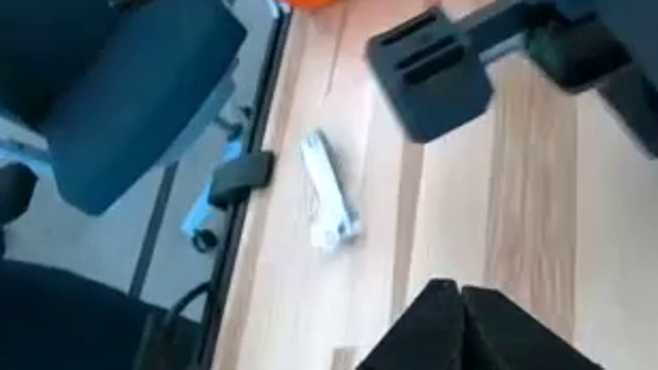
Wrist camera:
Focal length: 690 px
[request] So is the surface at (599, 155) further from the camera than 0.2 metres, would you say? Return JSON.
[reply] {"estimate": true}
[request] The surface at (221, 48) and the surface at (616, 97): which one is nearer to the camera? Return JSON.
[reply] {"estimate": "surface at (616, 97)"}
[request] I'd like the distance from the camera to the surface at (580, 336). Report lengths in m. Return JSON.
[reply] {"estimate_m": 0.276}
